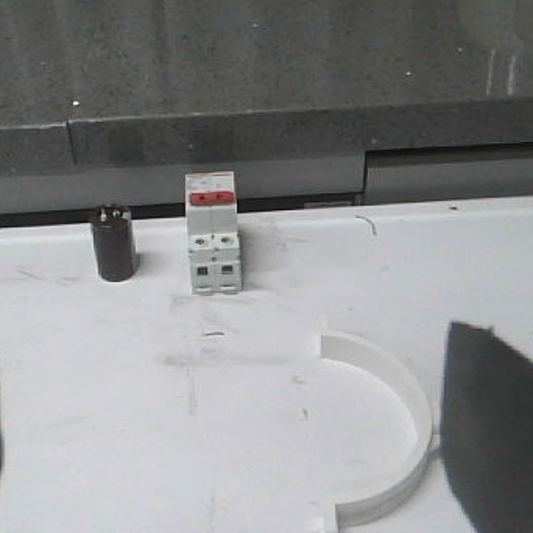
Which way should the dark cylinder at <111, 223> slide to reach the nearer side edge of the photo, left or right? left
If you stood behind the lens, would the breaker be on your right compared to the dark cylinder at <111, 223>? yes
